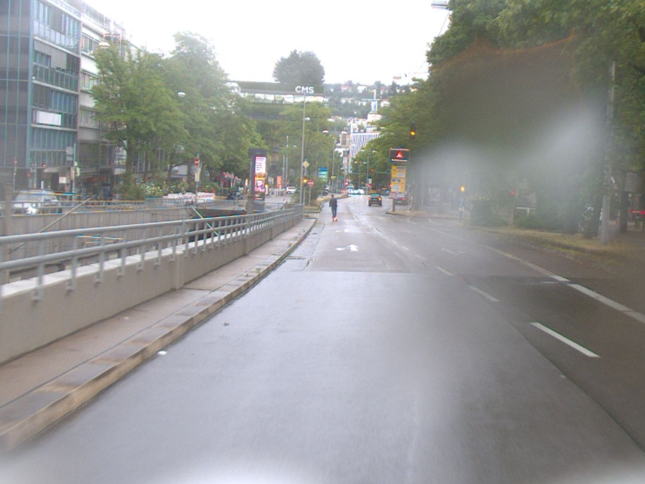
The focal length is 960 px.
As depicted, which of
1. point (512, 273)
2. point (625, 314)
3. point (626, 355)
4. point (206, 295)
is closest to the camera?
point (626, 355)

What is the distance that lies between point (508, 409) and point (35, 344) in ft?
14.1

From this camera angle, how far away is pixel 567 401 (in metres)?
7.62

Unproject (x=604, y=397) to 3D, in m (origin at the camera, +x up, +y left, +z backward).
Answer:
(-1.21, -2.31, -7.73)

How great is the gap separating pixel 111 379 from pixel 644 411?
4300mm

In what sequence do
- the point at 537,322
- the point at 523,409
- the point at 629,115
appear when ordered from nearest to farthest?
the point at 523,409 → the point at 537,322 → the point at 629,115

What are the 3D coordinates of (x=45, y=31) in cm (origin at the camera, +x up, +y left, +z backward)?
(1547, 2123, -7554)

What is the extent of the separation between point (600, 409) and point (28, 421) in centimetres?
408

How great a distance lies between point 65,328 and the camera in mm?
9664

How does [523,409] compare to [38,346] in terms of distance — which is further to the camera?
[38,346]

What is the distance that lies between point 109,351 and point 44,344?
22.5 inches

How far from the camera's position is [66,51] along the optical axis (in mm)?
81221

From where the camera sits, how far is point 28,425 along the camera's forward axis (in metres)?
6.34

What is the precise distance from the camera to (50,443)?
22.0 feet

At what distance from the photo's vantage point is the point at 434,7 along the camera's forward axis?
3300cm

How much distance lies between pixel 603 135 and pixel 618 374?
23.9 meters

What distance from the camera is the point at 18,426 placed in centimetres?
621

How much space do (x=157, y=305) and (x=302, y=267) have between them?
1063 cm

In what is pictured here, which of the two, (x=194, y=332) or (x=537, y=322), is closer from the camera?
(x=194, y=332)

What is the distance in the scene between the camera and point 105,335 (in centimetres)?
1025

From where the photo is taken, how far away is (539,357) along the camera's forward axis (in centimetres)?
997

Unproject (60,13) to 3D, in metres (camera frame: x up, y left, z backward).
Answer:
(17.75, 21.22, -79.66)

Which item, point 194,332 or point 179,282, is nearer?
point 194,332
